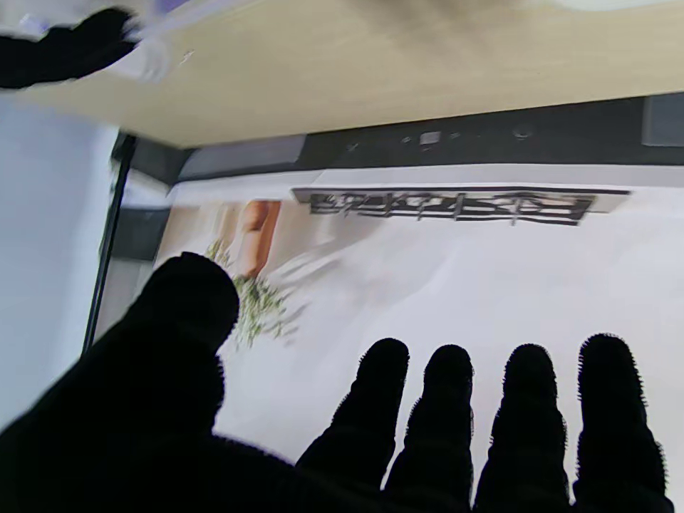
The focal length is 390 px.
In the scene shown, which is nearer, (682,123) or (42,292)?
(682,123)

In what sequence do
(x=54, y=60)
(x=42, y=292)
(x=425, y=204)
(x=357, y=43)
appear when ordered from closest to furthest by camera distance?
1. (x=54, y=60)
2. (x=357, y=43)
3. (x=425, y=204)
4. (x=42, y=292)

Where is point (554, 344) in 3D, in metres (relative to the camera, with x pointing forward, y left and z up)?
(0.397, -0.231, -0.096)

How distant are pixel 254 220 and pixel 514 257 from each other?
0.539 metres

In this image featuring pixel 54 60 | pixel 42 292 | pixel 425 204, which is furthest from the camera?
pixel 42 292

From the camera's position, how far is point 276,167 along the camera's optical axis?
2.666 feet

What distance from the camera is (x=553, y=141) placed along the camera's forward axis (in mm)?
442

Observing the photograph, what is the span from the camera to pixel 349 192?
654 millimetres

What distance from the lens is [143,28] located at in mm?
302

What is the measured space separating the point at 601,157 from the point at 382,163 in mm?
314

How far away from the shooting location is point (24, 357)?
118.6 centimetres

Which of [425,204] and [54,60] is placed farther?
[425,204]

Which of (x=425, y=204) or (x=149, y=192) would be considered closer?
(x=425, y=204)

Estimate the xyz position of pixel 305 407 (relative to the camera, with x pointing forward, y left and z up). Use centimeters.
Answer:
(60.4, 5.4, -23.1)

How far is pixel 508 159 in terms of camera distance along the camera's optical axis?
0.474 m

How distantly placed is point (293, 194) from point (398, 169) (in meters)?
0.239

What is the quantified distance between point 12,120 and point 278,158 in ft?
2.583

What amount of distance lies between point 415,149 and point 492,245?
0.661ft

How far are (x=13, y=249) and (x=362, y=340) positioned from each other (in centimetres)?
108.0

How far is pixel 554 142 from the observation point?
44.1 cm

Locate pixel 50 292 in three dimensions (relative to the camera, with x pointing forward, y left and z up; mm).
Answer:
(1224, 829, -104)

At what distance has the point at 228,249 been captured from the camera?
855 millimetres

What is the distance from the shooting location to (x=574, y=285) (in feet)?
1.295
